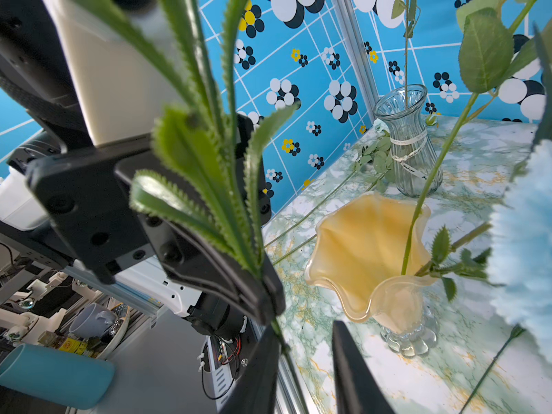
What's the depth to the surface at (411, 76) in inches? 25
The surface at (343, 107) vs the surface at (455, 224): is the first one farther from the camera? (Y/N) Y
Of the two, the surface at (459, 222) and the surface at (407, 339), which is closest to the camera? surface at (407, 339)
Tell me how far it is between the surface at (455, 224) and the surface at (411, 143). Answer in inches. 7
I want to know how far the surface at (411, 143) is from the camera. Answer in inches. 17
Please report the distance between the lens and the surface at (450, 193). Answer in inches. 18
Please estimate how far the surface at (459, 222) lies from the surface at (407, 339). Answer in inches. 9
